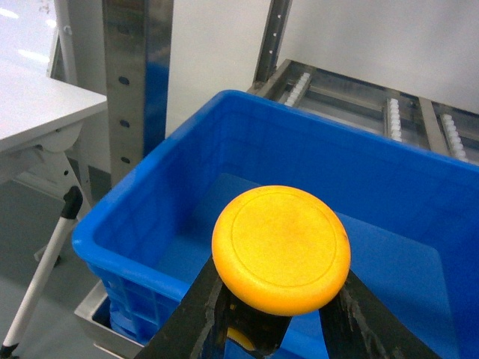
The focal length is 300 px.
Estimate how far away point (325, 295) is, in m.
0.069
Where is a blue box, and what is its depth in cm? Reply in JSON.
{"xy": [405, 201], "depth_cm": 45.1}
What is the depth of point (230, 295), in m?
0.082
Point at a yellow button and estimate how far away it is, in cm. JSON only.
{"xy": [281, 252], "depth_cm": 7.3}
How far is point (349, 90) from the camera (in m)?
0.994
